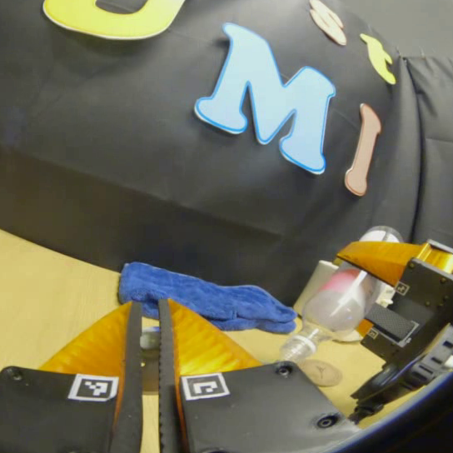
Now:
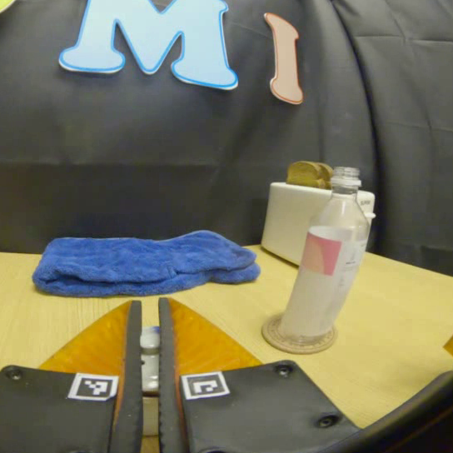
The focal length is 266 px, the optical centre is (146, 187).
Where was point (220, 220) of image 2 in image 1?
[268, 281]
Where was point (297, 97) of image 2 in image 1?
[362, 190]
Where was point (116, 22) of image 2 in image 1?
[247, 85]
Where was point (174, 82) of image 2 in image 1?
[278, 156]
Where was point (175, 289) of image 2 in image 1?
[233, 328]
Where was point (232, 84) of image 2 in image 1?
[320, 170]
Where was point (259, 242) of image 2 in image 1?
[292, 305]
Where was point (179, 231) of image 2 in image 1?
[235, 282]
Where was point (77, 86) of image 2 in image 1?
[201, 135]
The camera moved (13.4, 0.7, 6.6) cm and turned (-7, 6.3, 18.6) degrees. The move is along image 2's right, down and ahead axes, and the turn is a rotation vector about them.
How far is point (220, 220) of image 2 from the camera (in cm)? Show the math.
Same point in image 1: (268, 281)
Lens distortion: too large to triangulate
Depth ≈ 56.5 cm
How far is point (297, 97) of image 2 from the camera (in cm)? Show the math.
Same point in image 1: (362, 190)
Lens distortion: too large to triangulate
Depth ≈ 60.2 cm
